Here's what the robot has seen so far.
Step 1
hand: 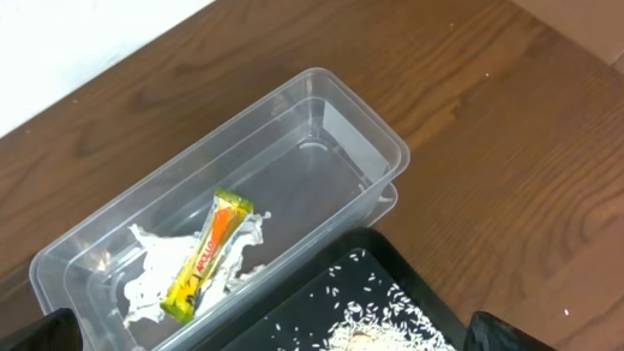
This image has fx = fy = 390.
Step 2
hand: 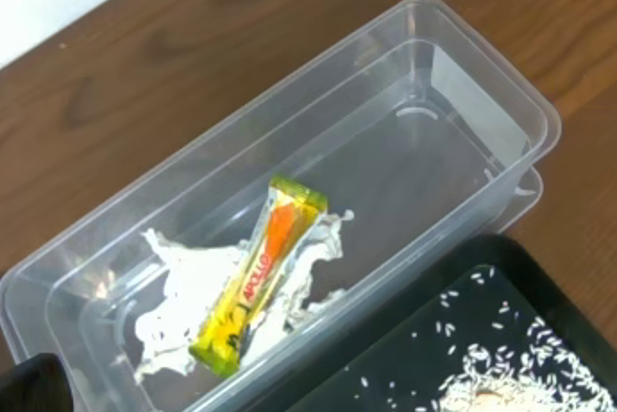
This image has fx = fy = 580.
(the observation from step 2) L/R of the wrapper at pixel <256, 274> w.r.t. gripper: left
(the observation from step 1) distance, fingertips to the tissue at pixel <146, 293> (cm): 33.1
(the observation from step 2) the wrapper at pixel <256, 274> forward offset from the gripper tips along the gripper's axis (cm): 25.9
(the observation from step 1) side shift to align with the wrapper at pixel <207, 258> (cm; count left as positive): 6.2
